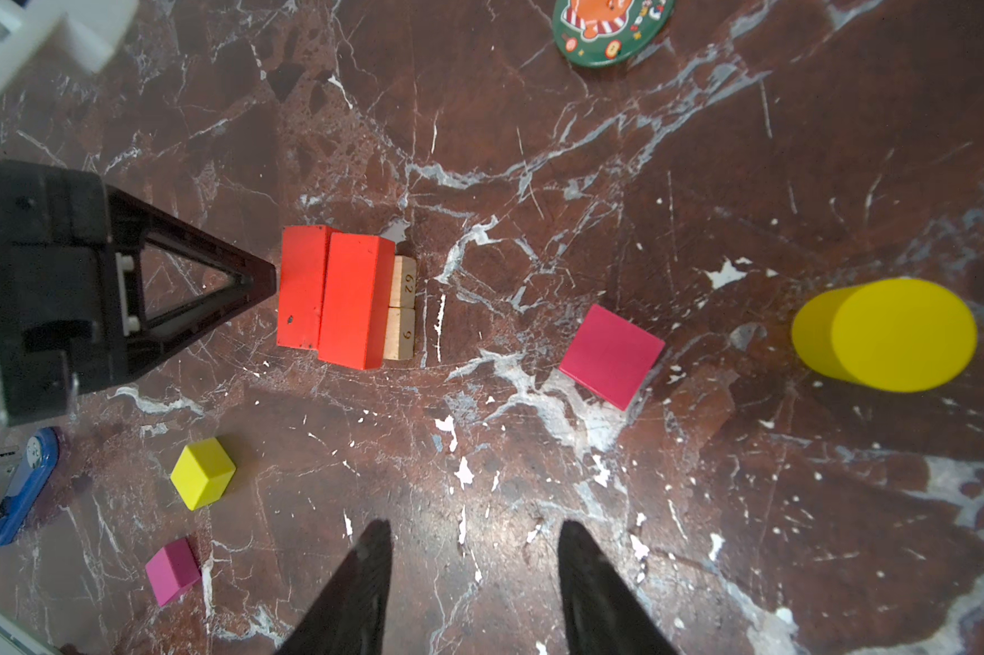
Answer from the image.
### which way to nudge the arm for the yellow cylinder, left or right
Right

### How far left/right must the TCP travel to sit in line with the block seen at <612, 354>?
Right: 0.058 metres

### How much distance separates the camera from the block seen at <612, 354>?
0.150 metres

### Compute the left/right, up/down and forward/back components of the move to the magenta cube seen at <173, 572>, in the hand frame.
Left: 0.203 metres, then down: 0.174 metres, then forward: 0.101 metres

### Could you work out how far sideways the hand has to go to line up with the yellow cube seen at <203, 470>?
Left: 0.169 metres

### Robot self-check: advance 0.055 metres in gripper direction; still short of the yellow cube seen at <203, 470>? Write 1 for yes and 0 for no.
1

### Ignoring left-right and up-down, how far ahead of the fingers along the gripper's pointing direction is the yellow cylinder?
0.031 metres

